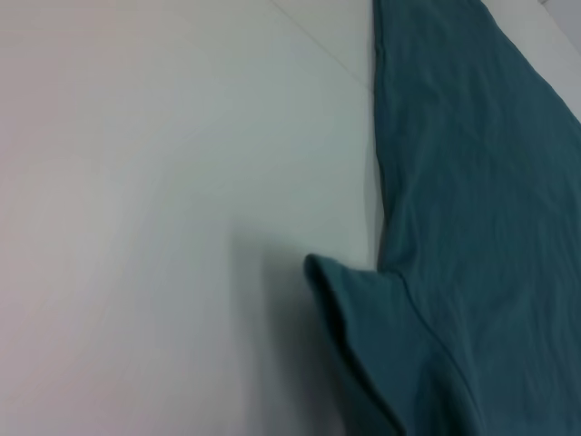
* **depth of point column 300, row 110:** 281 mm.
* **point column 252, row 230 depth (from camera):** 222 mm.
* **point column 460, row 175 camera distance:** 381 mm.
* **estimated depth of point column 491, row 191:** 407 mm.
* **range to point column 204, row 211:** 208 mm.
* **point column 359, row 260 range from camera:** 263 mm.
